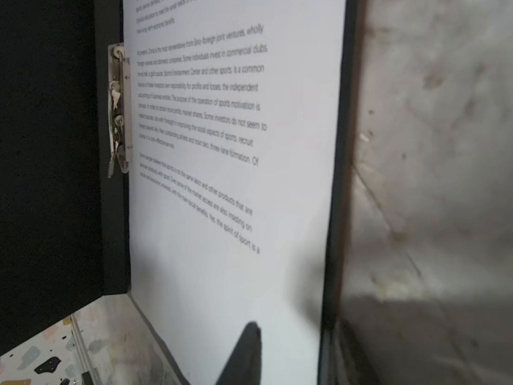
In gripper terms, how much left/right and up/down until the tool tip points at the metal clip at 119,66? In cm, please. A rough figure will do. Write numbers in words.
=> Left by thirteen centimetres, then up by four centimetres
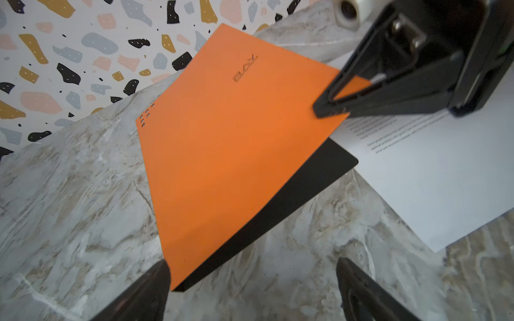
In gripper terms, how much left/right and up/down until the tool tip points at the paper at 436,163? In cm, please. A rough figure will do. Write numbers in words.
=> Right by twenty centimetres, then up by one centimetre
